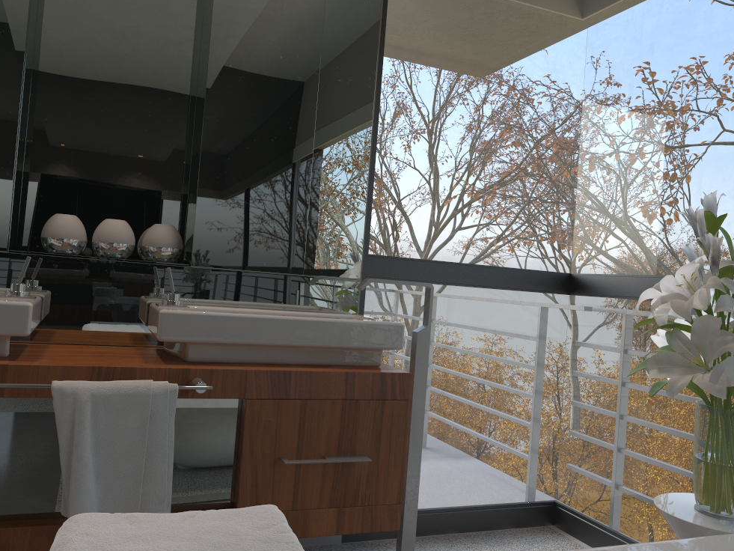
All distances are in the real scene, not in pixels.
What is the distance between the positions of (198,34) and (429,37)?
6.09 m

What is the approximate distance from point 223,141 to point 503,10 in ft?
23.3

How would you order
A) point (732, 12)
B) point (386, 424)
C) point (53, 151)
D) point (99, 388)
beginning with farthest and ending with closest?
point (732, 12) > point (53, 151) > point (386, 424) > point (99, 388)

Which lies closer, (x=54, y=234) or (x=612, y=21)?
(x=54, y=234)

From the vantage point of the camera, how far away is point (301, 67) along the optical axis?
235cm

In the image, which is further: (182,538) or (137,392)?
(137,392)

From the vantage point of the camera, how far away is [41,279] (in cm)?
206

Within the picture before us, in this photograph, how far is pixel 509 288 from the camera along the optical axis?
9.05 feet

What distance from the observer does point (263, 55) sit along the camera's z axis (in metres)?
2.30

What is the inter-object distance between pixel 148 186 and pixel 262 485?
3.80 feet

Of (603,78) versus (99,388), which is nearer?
(99,388)

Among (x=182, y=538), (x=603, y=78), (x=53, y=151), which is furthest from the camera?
(x=603, y=78)

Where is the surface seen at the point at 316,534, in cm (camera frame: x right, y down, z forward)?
(-15, 75, 193)

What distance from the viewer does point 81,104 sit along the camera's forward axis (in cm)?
230

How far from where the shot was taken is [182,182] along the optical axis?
7.98 ft

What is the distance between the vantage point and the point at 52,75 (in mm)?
2260

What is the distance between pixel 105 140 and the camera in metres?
2.33

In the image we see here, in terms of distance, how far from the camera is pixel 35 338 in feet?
6.76

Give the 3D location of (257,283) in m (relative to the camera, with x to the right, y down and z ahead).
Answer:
(-0.39, 0.03, 2.33)

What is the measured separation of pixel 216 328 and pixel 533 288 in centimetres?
146

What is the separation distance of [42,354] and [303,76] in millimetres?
1259

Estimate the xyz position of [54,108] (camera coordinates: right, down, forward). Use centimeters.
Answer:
(-107, -57, 227)

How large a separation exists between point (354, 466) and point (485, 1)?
754 cm
